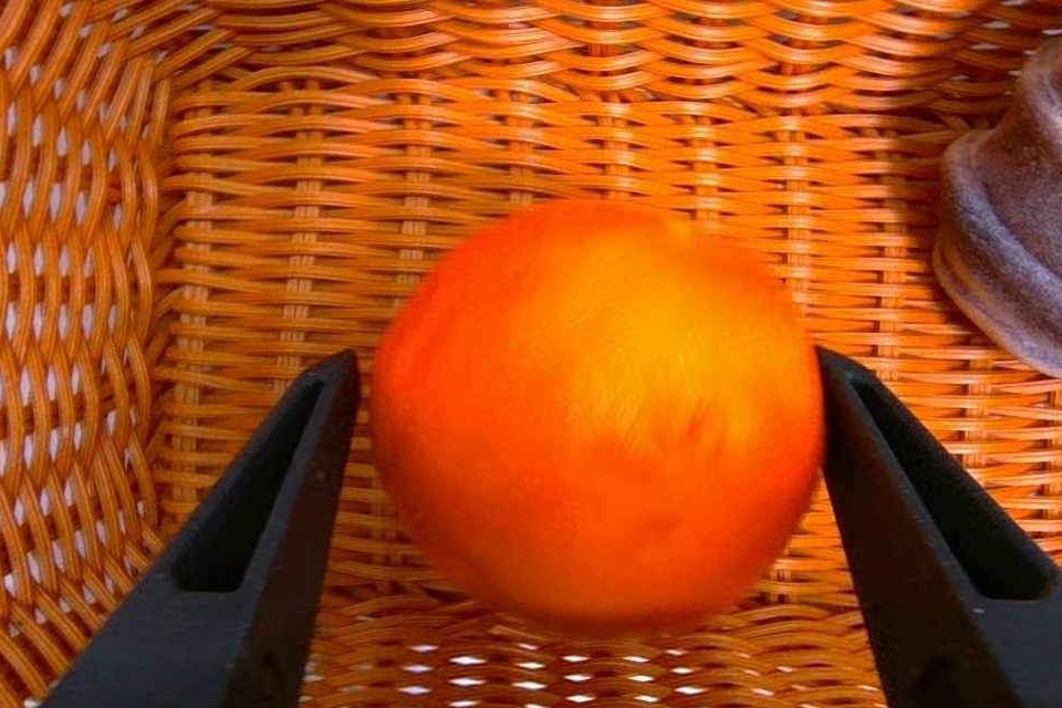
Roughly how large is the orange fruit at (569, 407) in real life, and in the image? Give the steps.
Actual span ≈ 6.5 cm
Edge pixels: (385, 336), (808, 499)
Span in pixels = √((808 − 385)² + (499 − 336)²) = 453 px
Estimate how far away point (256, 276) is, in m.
0.163
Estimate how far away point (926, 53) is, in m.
0.154
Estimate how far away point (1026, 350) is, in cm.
15.4
